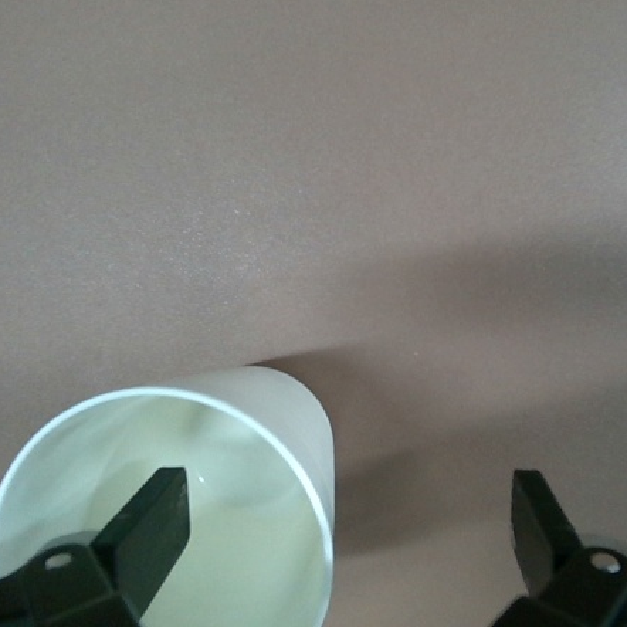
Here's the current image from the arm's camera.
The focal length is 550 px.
- If I wanted my jaws lined up with the round white cup, how far would I slide sideways? Tell me briefly.
- It comes to 36 mm to the left.
- How far must the jaws travel forward to reach the level of the round white cup? Tell me briefly.
- 34 mm along the approach axis.
